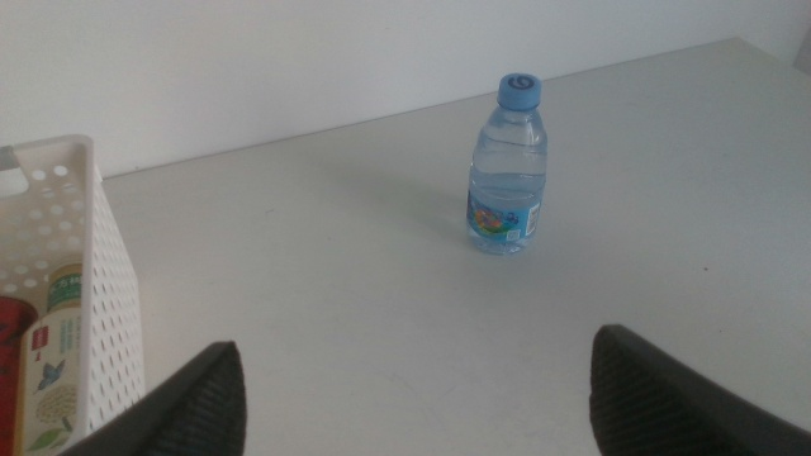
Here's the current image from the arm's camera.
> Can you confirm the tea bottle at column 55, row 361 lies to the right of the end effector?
no
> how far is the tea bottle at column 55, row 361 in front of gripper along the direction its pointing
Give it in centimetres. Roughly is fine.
22 centimetres
